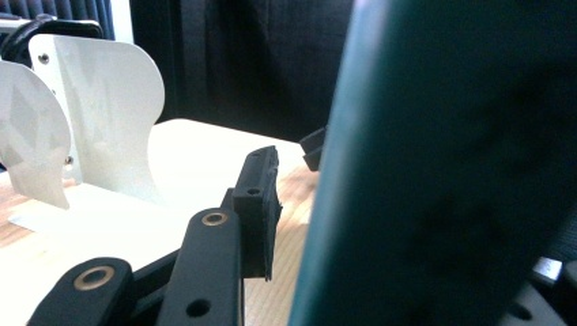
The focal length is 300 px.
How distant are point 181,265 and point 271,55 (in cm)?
129.8

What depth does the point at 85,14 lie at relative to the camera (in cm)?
184.1

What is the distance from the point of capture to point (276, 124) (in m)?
1.360

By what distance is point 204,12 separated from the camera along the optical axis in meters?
1.320

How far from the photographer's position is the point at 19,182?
29.0 centimetres

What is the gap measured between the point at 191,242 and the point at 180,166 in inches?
15.21

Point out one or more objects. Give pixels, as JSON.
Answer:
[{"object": "book", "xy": [441, 163]}]

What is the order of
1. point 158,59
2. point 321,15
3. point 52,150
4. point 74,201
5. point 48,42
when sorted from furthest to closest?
point 158,59, point 321,15, point 74,201, point 48,42, point 52,150

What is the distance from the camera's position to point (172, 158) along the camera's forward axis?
45.6 cm

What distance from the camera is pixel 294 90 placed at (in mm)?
1267

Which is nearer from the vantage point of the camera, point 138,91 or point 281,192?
point 138,91

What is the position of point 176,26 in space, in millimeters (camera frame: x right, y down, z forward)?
(-492, -602, 1287)

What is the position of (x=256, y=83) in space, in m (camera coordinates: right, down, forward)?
(-0.145, -0.365, 1.344)

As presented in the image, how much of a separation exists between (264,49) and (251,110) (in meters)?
0.285

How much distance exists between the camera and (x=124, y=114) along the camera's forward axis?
302 millimetres

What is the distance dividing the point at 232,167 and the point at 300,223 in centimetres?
16.2

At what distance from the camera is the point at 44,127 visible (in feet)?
0.818

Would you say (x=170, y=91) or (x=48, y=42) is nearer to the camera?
(x=48, y=42)
